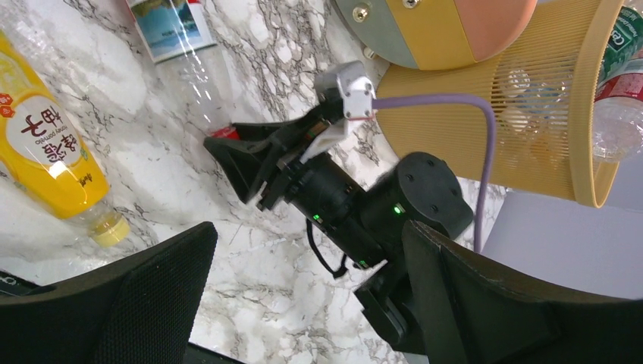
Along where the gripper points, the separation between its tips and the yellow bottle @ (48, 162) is 90 millimeters.
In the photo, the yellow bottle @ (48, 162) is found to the left of the gripper.
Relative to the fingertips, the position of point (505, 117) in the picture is higher.
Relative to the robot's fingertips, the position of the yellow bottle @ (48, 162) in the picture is higher.
